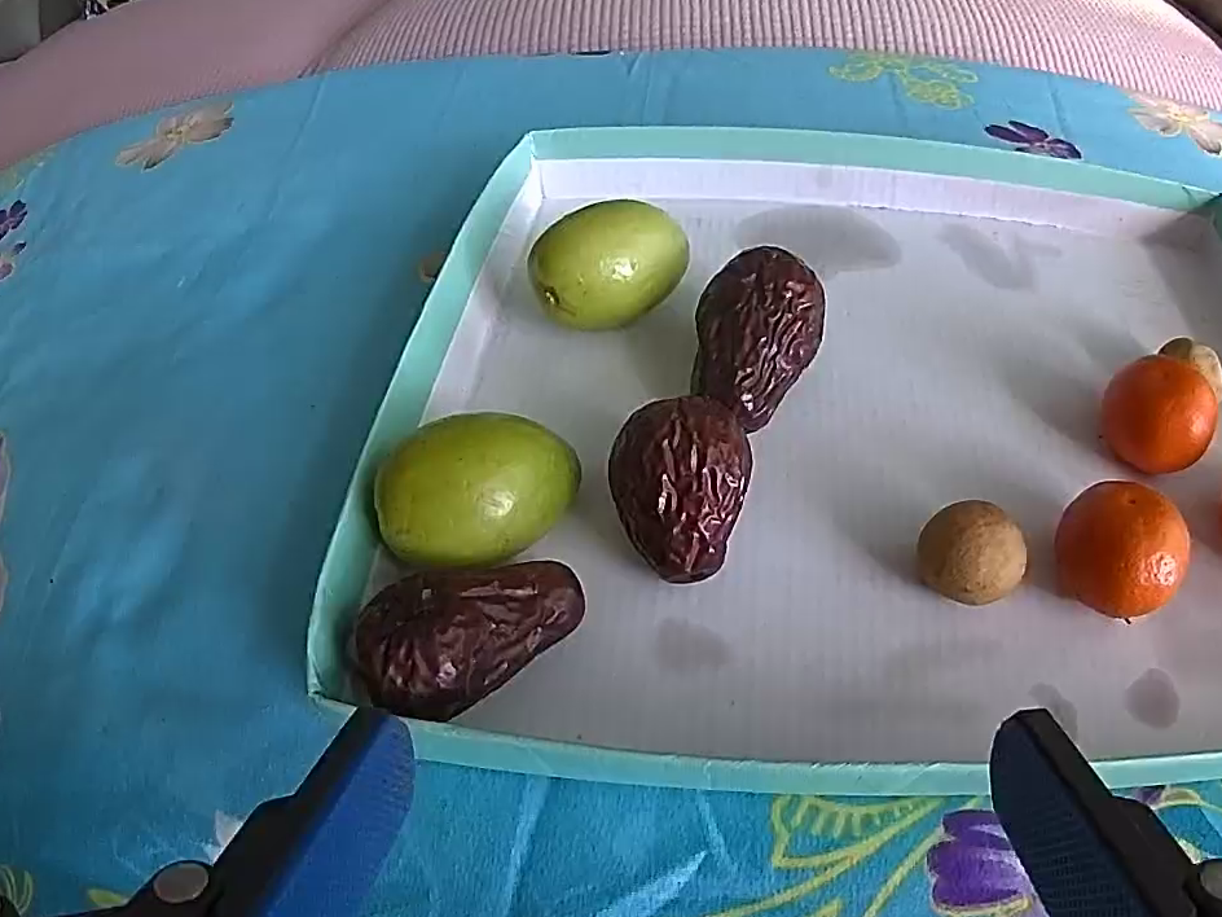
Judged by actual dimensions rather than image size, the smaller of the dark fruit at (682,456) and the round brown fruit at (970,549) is the round brown fruit.
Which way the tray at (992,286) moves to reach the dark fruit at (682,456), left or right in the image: left.
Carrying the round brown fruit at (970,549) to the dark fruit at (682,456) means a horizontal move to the left in the frame.
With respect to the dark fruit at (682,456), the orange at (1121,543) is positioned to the right in the frame.
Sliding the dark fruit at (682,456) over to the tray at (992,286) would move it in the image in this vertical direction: up.
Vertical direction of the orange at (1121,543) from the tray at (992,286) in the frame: down
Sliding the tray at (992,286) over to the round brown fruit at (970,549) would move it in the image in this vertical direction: down.
